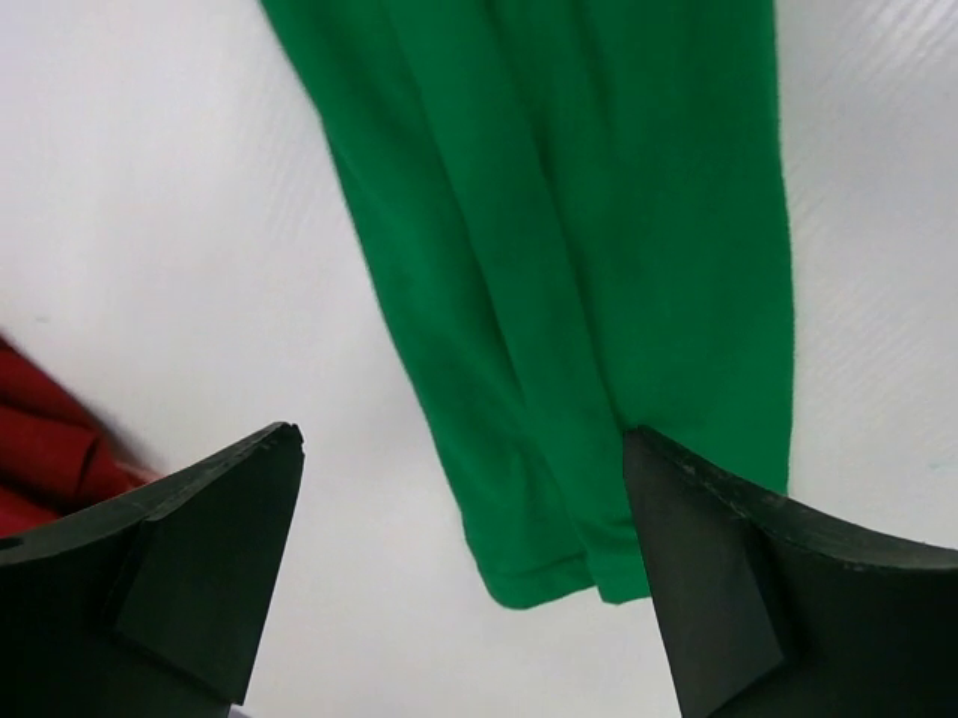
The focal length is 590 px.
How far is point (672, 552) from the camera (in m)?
0.110
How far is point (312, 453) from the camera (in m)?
0.301
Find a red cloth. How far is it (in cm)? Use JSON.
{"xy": [57, 464], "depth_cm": 30.4}
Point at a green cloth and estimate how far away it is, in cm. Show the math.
Position in the image: (557, 165)
Opposite edges: (380, 305), (790, 277)
Size in the image = sqrt((790 - 380)^2 + (305 - 277)^2) = 411 px
Actual size ≈ 15.4 cm
Depth = focal length * actual size / size in the image = 590 * 15.4 / 411 = 22.1 cm
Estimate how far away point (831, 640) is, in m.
0.060
